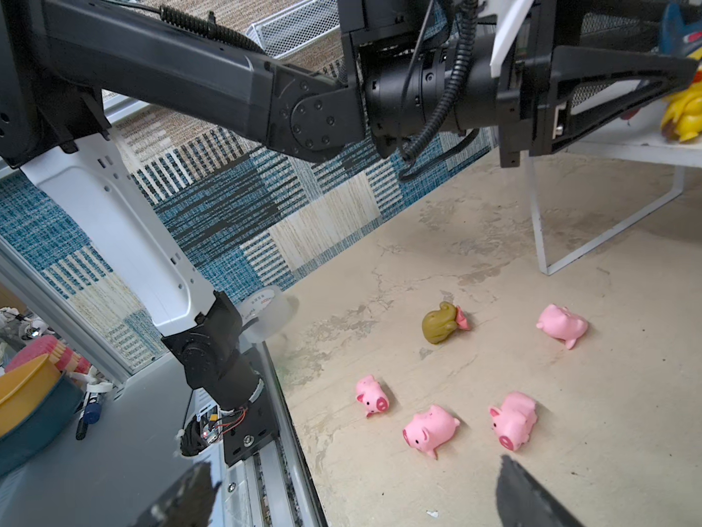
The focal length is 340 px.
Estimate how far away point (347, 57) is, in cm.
25.5
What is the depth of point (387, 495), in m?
0.30
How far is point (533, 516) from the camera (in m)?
0.08
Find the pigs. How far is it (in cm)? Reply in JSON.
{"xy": [430, 430], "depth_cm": 29.8}
